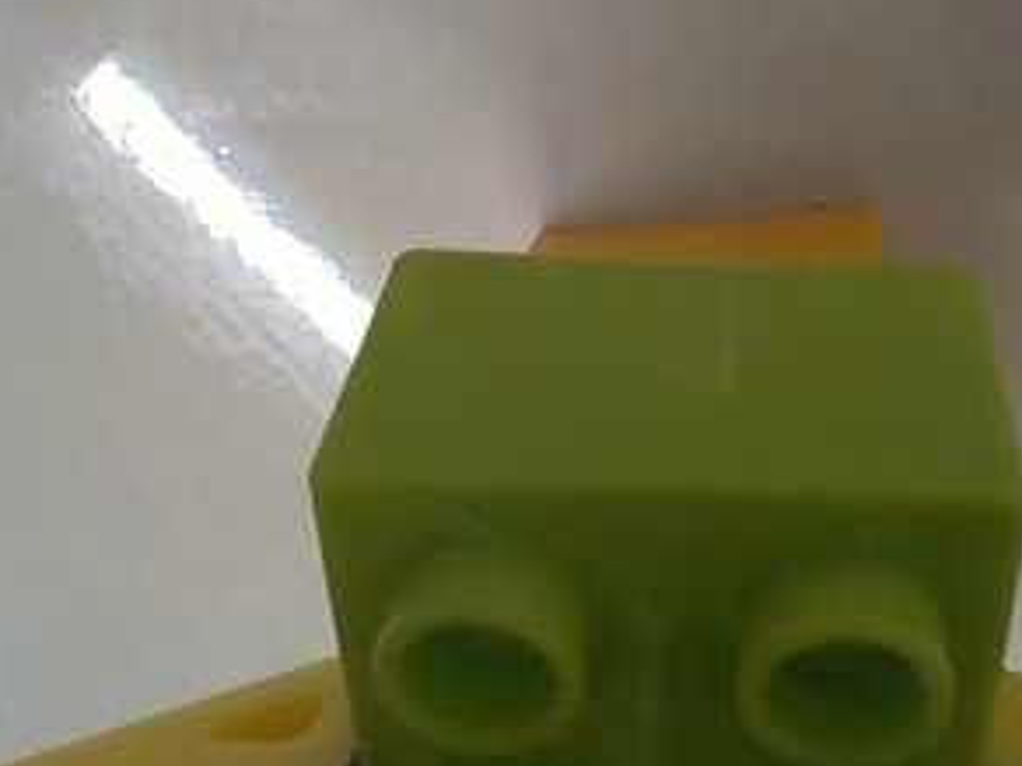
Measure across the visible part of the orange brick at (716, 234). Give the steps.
Real size ≈ 3.2 cm
Edge pixels: (540, 234), (883, 234)
Size in pixels = 883 - 540 = 343 px
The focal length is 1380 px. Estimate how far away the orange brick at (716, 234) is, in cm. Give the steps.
Depth = focal length * real size / size in pixels = 1380 * 3.2 / 343 = 12.9 cm
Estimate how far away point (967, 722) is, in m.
0.070
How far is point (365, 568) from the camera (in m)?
0.067
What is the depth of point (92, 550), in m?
0.148
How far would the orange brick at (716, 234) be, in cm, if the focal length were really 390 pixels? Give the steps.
Depth = focal length * real size / size in pixels = 390 * 3.2 / 343 = 3.6 cm
